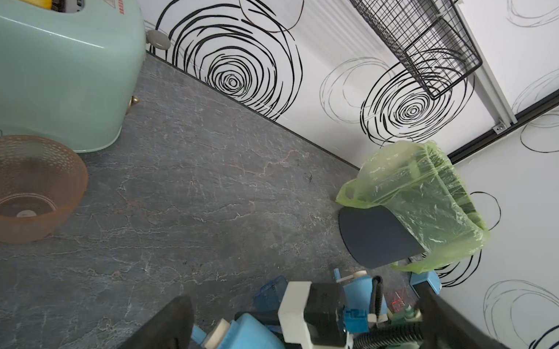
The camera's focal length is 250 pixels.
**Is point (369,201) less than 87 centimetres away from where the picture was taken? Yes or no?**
Yes.

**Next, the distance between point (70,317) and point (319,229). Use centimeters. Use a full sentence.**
Taking depth into account, point (70,317) and point (319,229) are 39.5 centimetres apart.

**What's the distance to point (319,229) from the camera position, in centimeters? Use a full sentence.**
Point (319,229) sits 52.9 centimetres from the camera.

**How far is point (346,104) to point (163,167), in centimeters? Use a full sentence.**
The real-world distance between point (346,104) and point (163,167) is approximately 47.1 centimetres.

